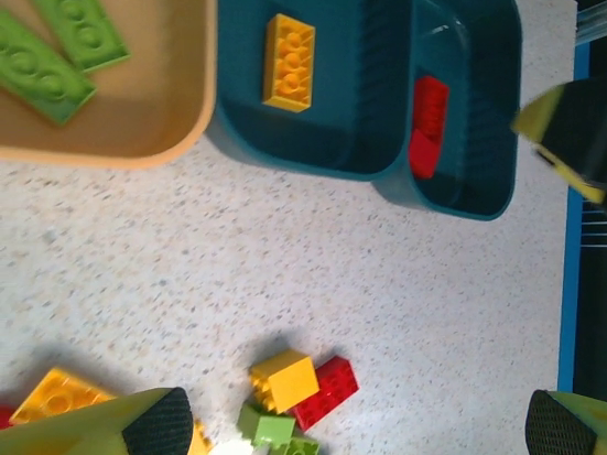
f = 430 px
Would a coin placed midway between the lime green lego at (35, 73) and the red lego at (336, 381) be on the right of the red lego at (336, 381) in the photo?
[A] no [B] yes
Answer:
A
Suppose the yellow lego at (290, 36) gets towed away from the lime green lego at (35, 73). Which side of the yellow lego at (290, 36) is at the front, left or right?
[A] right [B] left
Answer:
A
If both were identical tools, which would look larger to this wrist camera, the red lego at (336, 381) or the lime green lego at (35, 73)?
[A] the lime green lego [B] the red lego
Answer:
A
